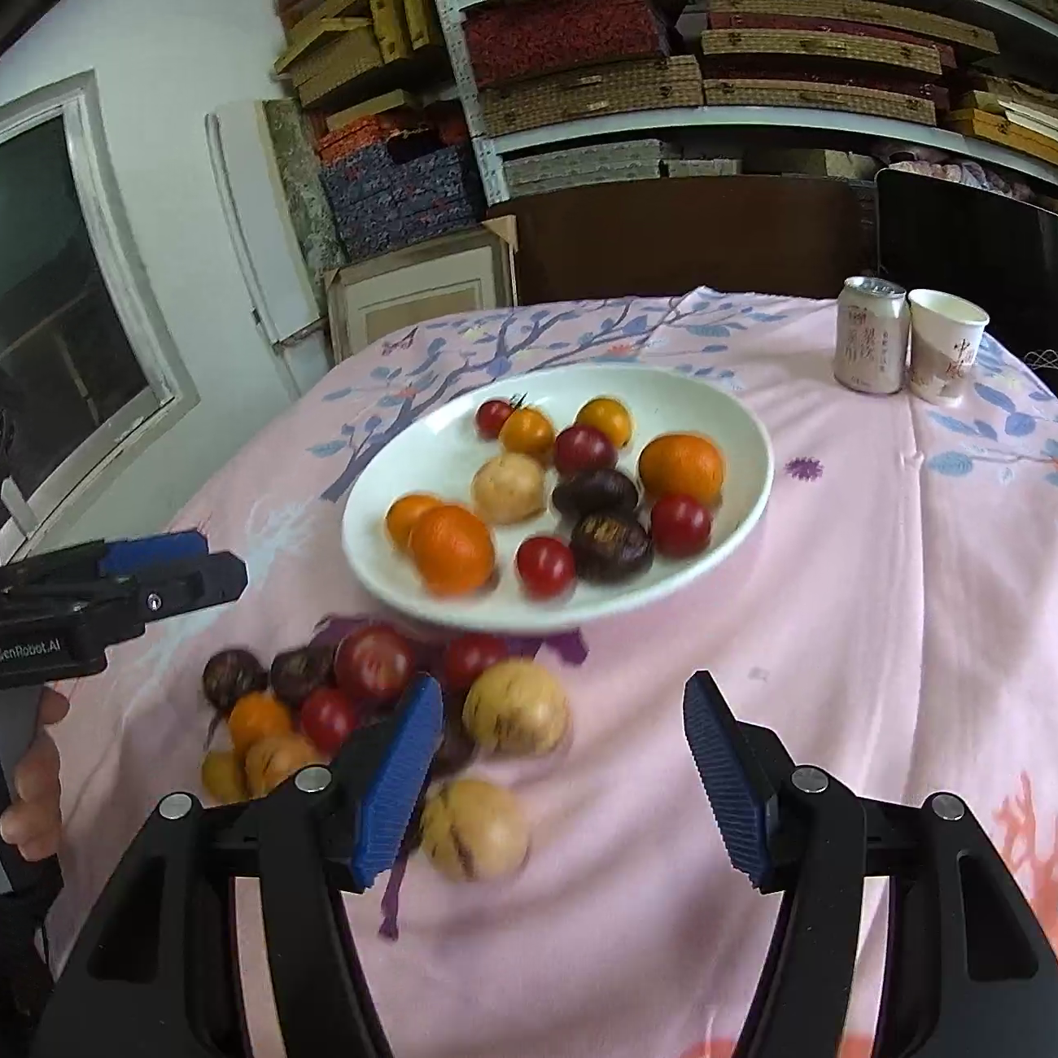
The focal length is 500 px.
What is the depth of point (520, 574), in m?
0.23
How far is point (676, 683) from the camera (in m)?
0.21
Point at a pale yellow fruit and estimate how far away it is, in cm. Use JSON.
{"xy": [518, 706], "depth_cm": 17.6}
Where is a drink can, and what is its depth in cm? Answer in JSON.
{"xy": [872, 334], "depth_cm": 31.2}
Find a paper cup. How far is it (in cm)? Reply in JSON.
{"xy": [945, 343], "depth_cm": 27.8}
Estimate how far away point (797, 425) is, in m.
0.33
